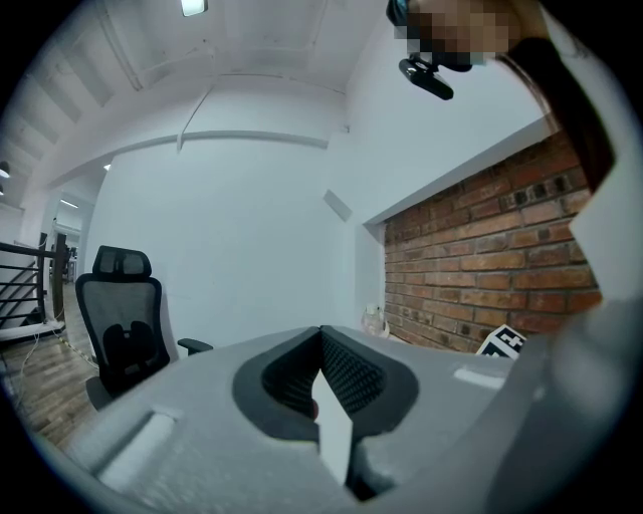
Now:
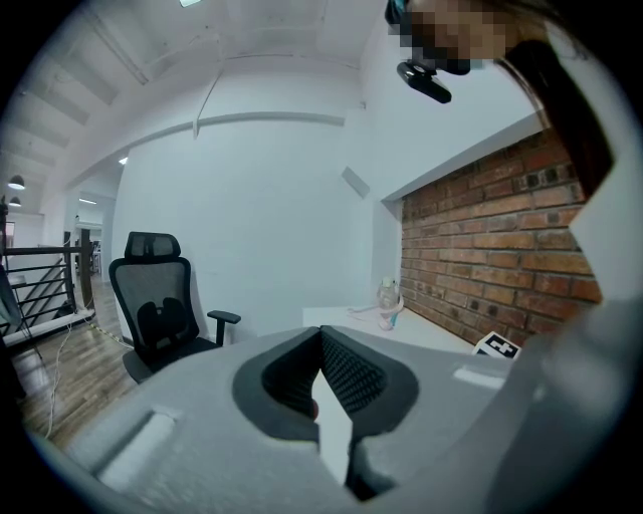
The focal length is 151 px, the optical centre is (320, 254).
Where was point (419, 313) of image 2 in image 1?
[406, 340]
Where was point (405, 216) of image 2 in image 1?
[388, 239]
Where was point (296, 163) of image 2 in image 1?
[278, 184]
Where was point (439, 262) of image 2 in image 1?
[425, 286]
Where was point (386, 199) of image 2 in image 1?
[368, 222]
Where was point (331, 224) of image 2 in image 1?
[311, 248]
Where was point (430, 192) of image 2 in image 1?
[413, 215]
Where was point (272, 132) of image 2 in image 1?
[256, 151]
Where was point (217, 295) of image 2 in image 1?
[188, 322]
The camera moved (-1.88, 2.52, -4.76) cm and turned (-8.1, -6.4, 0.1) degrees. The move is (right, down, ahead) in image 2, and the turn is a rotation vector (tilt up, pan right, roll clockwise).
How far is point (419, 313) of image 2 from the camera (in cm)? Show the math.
Same point in image 1: (406, 340)
Lens distortion: too large to triangulate
Estimated depth ≈ 69.4 cm
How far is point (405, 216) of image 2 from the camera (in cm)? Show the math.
Same point in image 1: (388, 239)
Lens distortion: too large to triangulate
Estimated depth ≈ 86.4 cm
